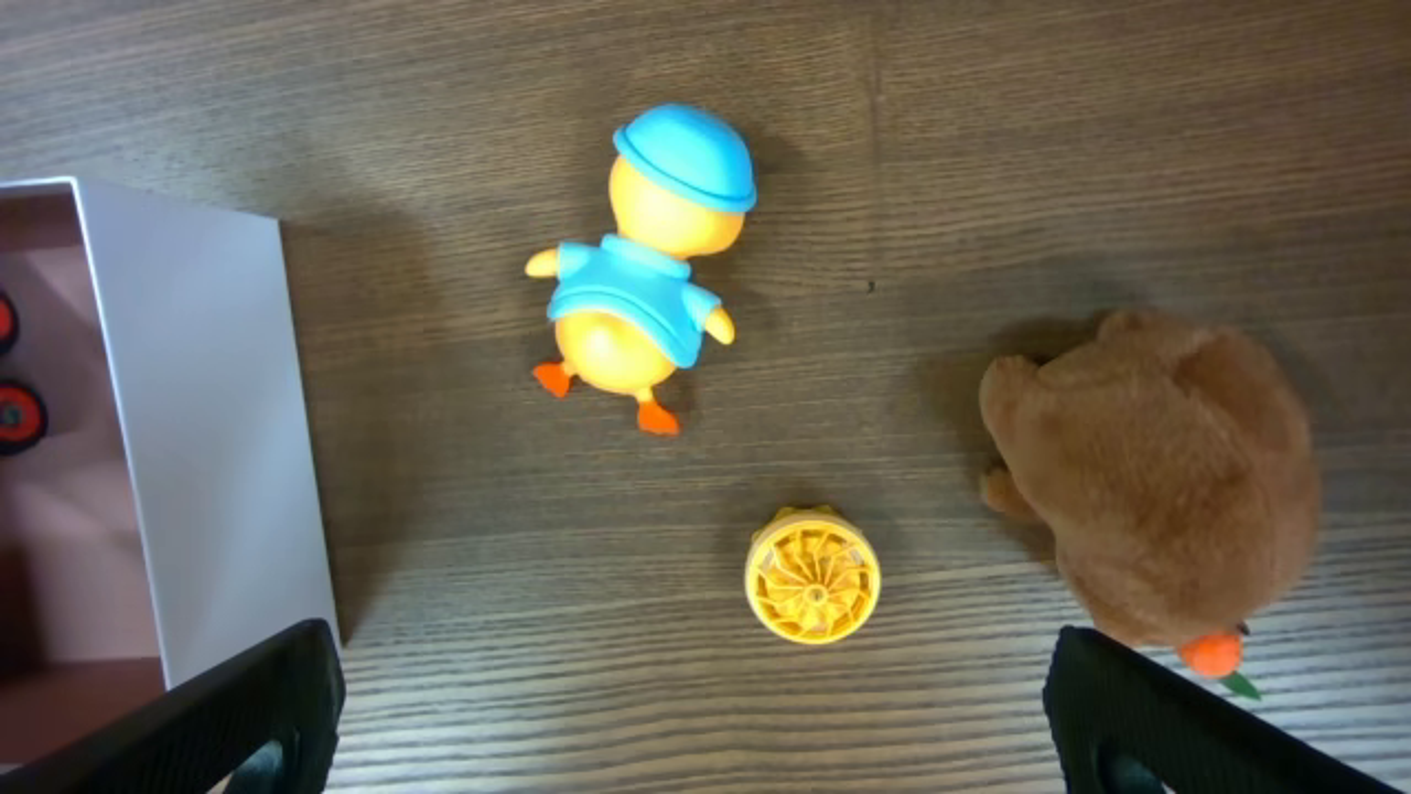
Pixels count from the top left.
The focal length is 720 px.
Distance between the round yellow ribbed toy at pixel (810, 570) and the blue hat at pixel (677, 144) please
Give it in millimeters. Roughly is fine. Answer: 161 mm
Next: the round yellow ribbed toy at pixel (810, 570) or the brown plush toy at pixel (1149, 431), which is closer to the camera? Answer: The brown plush toy
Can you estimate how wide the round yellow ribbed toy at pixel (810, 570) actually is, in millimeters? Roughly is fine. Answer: 50 mm
